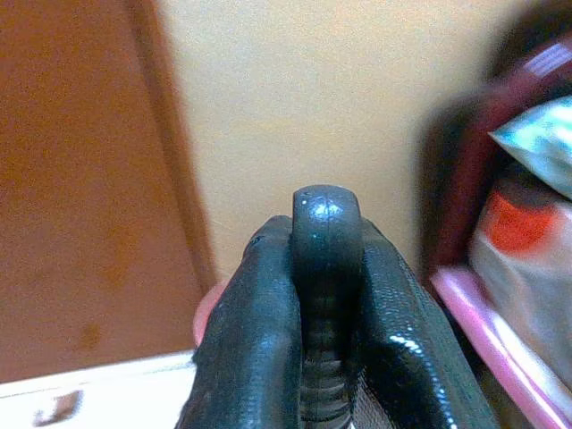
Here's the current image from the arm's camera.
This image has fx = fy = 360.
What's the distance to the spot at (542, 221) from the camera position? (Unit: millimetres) 517mm
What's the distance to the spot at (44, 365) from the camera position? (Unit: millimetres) 911mm
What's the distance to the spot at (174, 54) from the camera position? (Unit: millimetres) 563mm
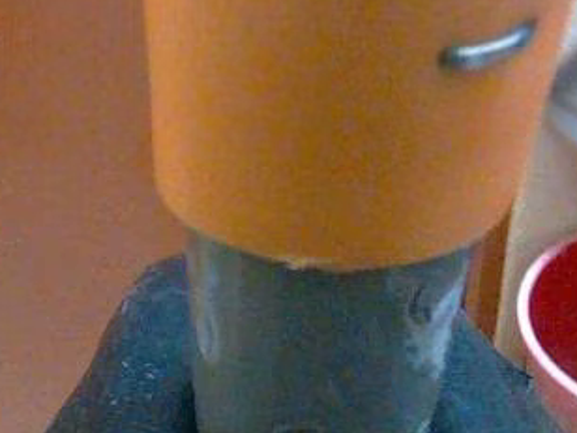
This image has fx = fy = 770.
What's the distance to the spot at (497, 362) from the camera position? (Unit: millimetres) 72mm
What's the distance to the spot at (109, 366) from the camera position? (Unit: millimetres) 67mm
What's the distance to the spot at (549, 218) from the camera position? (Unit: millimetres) 811mm
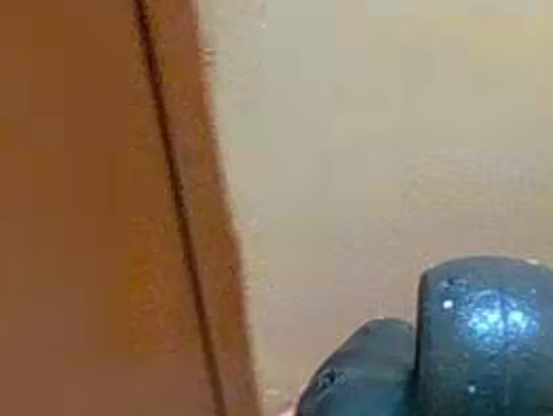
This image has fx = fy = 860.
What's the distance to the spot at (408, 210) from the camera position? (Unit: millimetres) 694mm
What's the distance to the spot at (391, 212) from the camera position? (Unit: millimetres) 696mm
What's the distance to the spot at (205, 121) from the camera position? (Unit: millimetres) 665mm
